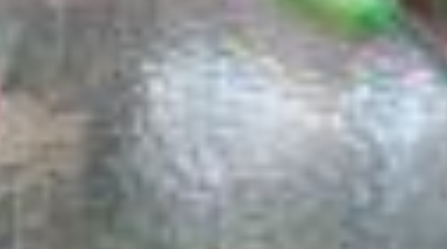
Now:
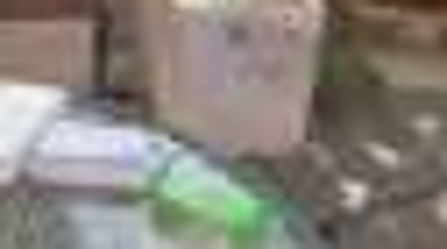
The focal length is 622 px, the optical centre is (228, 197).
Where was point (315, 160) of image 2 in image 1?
hidden
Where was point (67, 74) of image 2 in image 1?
out of view
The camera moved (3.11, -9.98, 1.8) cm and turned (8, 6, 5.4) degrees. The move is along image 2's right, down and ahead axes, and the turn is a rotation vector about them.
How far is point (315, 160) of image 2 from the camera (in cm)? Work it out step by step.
Match in image 1: hidden, so can't triangulate
Depth by eye: about 200.9 cm
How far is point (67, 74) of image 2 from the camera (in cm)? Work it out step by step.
Match in image 1: out of view, so can't triangulate
Depth by eye: about 216.8 cm
